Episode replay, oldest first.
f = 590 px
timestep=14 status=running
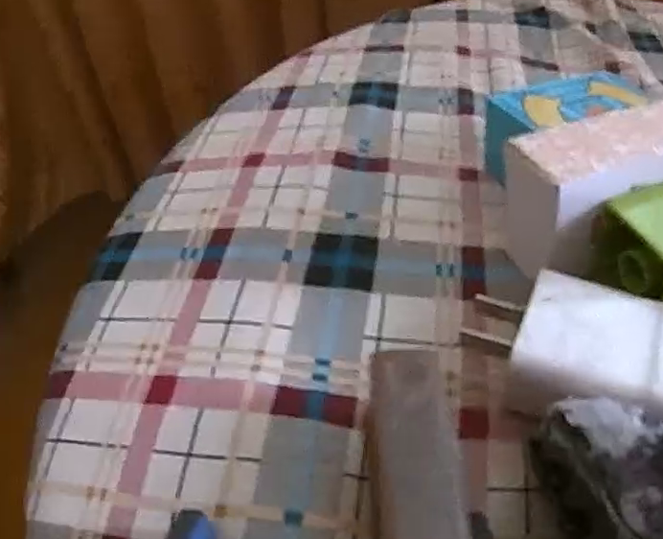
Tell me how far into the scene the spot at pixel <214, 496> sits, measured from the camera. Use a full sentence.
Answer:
The camera sees the spot at pixel <214, 496> at a depth of 12.4 cm.
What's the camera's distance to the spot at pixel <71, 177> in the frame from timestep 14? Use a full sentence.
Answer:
The spot at pixel <71, 177> in the frame from timestep 14 appears at a camera distance of 118.8 cm.
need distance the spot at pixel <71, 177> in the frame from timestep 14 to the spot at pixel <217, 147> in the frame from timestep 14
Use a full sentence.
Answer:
The distance of the spot at pixel <71, 177> in the frame from timestep 14 from the spot at pixel <217, 147> in the frame from timestep 14 is about 109.4 cm.
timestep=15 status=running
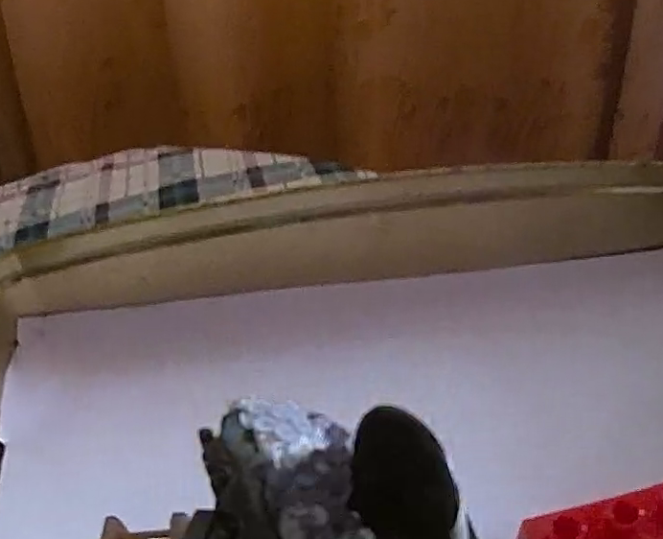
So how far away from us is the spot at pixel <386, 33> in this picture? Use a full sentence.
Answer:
The distance from the camera to the spot at pixel <386, 33> is 43.1 cm.
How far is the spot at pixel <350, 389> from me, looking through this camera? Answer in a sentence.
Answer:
The distance between the camera and the spot at pixel <350, 389> comes out to 18.2 cm.
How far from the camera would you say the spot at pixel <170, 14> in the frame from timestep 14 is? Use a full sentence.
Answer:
The depth of the spot at pixel <170, 14> in the frame from timestep 14 is 82.7 cm.
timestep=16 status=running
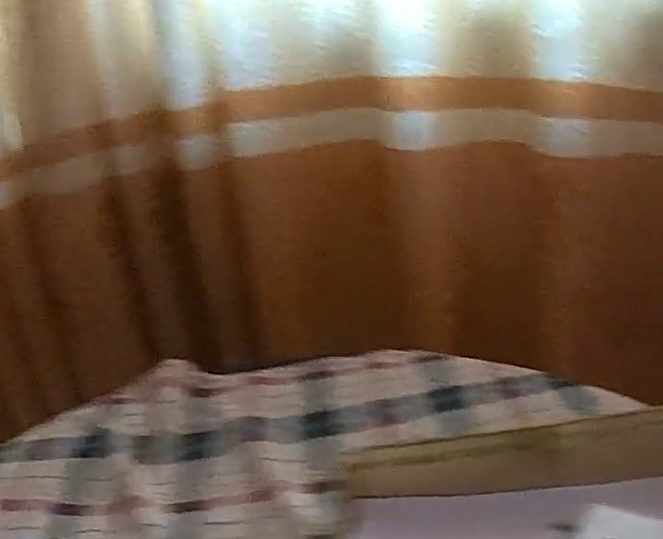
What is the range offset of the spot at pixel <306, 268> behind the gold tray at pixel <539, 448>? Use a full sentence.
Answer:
The spot at pixel <306, 268> is more remote from the camera than the gold tray at pixel <539, 448> by 35.0 cm.
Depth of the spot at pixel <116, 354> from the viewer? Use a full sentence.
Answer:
The picture puts the spot at pixel <116, 354> at a depth of 70.6 cm.
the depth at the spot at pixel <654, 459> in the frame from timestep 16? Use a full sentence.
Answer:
The spot at pixel <654, 459> in the frame from timestep 16 sits 25.5 cm from the camera.
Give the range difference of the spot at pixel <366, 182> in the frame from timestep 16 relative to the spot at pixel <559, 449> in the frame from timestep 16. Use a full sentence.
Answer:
The depth offset of the spot at pixel <366, 182> in the frame from timestep 16 relative to the spot at pixel <559, 449> in the frame from timestep 16 is 32.1 cm.
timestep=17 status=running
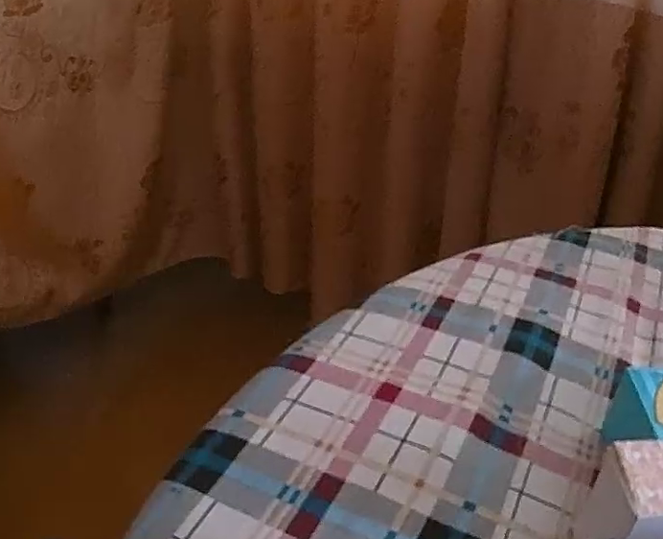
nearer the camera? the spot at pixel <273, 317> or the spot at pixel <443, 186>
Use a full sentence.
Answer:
Looking at the spot at pixel <273, 317> and the spot at pixel <443, 186>, what sits nearer the lens is the spot at pixel <443, 186>.
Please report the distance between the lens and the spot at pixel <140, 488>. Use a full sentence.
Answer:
The spot at pixel <140, 488> lies at roughly 88.9 cm from the camera.
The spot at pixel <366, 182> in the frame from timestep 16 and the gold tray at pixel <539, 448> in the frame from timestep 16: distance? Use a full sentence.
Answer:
A straight line from the spot at pixel <366, 182> in the frame from timestep 16 to the gold tray at pixel <539, 448> in the frame from timestep 16 would be 36.8 cm long.
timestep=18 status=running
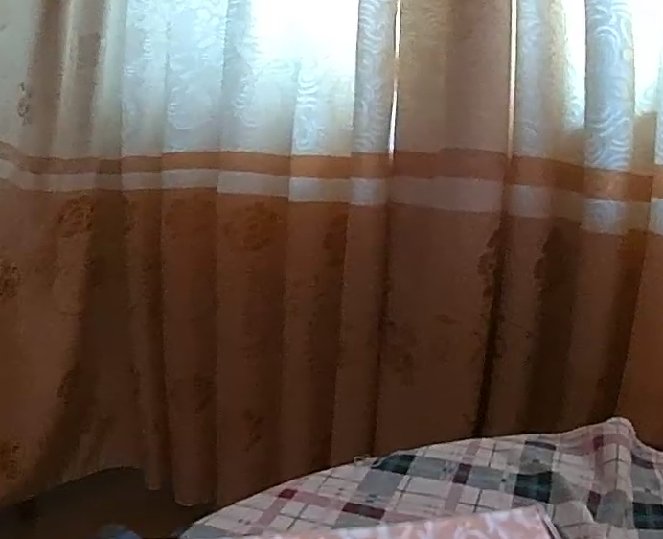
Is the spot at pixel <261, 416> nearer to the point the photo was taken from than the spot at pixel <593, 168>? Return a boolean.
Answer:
False
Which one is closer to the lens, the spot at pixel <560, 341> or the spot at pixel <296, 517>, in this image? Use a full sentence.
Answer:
Of the spot at pixel <296, 517> and the spot at pixel <560, 341>, the one nearer the lens is the spot at pixel <296, 517>.
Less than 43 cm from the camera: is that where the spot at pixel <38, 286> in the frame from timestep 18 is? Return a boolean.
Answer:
False
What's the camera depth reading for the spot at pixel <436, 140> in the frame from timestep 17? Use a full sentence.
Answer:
The z-distance from the camera to the spot at pixel <436, 140> in the frame from timestep 17 is 77.2 cm.
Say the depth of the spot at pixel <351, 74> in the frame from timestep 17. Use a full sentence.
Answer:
The camera is separated from the spot at pixel <351, 74> in the frame from timestep 17 by 83.9 cm.
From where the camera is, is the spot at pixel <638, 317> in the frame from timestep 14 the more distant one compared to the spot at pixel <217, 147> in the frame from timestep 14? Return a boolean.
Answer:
False
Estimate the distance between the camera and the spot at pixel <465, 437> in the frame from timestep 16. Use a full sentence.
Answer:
From where the picture was taken, the spot at pixel <465, 437> in the frame from timestep 16 is about 25.6 cm away.
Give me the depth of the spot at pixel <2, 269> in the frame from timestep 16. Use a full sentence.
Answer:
Measured from the camera, the spot at pixel <2, 269> in the frame from timestep 16 is 74.4 cm away.
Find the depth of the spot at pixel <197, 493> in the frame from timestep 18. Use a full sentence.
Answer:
The range from the camera to the spot at pixel <197, 493> in the frame from timestep 18 is 110.1 cm.
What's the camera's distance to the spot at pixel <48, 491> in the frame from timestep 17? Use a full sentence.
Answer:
In camera coordinates, the spot at pixel <48, 491> in the frame from timestep 17 has a depth of 87.6 cm.
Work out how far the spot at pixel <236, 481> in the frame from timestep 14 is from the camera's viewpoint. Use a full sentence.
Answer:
The distance between the lens and the spot at pixel <236, 481> in the frame from timestep 14 is 12.7 cm.
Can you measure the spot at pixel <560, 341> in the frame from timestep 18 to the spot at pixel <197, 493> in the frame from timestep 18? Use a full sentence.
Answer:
Taking depth into account, the spot at pixel <560, 341> in the frame from timestep 18 and the spot at pixel <197, 493> in the frame from timestep 18 are 81.3 cm apart.
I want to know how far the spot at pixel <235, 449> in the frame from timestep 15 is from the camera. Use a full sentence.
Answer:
The range from the camera to the spot at pixel <235, 449> in the frame from timestep 15 is 10.3 cm.
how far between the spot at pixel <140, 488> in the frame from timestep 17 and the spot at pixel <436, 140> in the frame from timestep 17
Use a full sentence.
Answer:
distance from the spot at pixel <140, 488> in the frame from timestep 17 to the spot at pixel <436, 140> in the frame from timestep 17 is roughly 71.2 cm
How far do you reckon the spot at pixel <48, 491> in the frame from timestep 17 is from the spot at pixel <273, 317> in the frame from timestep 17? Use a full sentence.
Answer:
The spot at pixel <273, 317> in the frame from timestep 17 lies at a distance from the spot at pixel <48, 491> in the frame from timestep 17 of about 58.4 cm.
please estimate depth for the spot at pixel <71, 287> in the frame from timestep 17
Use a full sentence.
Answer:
The depth at the spot at pixel <71, 287> in the frame from timestep 17 is 100.6 cm.
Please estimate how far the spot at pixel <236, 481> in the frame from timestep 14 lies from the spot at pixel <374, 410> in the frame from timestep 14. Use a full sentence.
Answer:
The direct distance between the spot at pixel <236, 481> in the frame from timestep 14 and the spot at pixel <374, 410> in the frame from timestep 14 works out to 3.6 cm.
